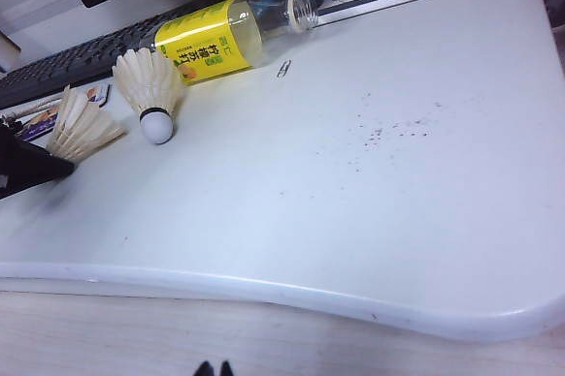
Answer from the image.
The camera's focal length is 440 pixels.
Prompt: Gripper needs to go left or right to reach the paper clip at (284, 69)?
Response: right

Prompt: Depth estimate for the paper clip at (284, 69), please. (in meters) A rough figure will do. Number only.
Response: 0.39

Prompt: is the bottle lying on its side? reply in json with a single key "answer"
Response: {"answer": "yes"}

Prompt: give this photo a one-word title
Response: desktop

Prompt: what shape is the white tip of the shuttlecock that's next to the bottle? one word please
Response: round

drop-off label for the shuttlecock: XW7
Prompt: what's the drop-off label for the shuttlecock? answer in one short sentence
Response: the drop-off label is XW7.

